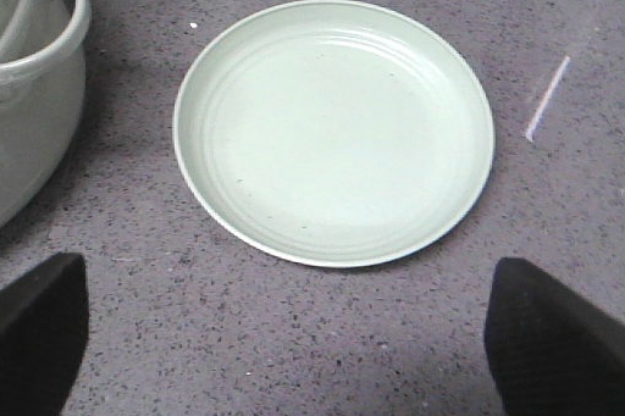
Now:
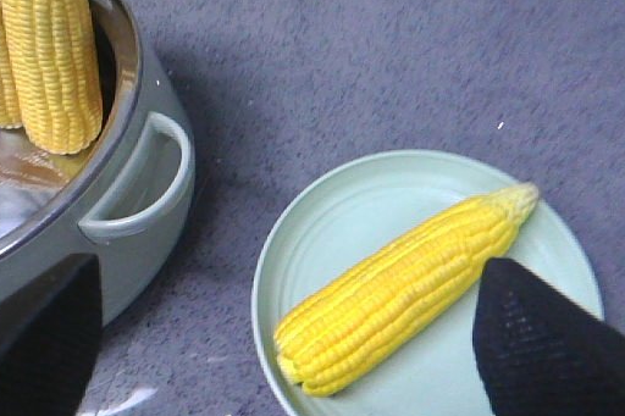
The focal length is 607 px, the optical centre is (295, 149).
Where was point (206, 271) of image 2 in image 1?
[116, 149]
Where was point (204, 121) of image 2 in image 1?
hidden
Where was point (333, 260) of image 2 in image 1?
[242, 113]
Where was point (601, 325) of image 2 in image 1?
on the gripper
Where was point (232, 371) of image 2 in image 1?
[165, 229]
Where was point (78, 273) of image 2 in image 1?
on the gripper
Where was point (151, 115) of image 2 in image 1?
out of view
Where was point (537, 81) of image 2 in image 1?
out of view
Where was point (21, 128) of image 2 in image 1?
out of view
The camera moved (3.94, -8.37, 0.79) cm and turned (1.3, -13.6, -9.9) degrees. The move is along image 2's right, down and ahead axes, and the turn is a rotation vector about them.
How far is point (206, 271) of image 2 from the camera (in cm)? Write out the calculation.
Match in image 1: (116, 149)
Lens distortion: small
Corrected for the turn = (116, 149) rotated by (-1.3, 13.6, 9.9) degrees = (266, 145)
Shift in y = 145 − 271 = -126 px
Pixels from centre = 145 − 149 = -4 px
Depth = (focal length × move down − pixels from centre × move ahead) ÷ shift = (607 × (-8.37) − (-4) × 0.79) ÷ (-126) = (-5080.59 − (-3.16)) ÷ (-126) = -5077.43 ÷ (-126) = 40.3 cm
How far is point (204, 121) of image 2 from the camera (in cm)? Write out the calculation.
Match in image 1: hidden, so can't triangulate
Estimated depth ≈ 47.5 cm
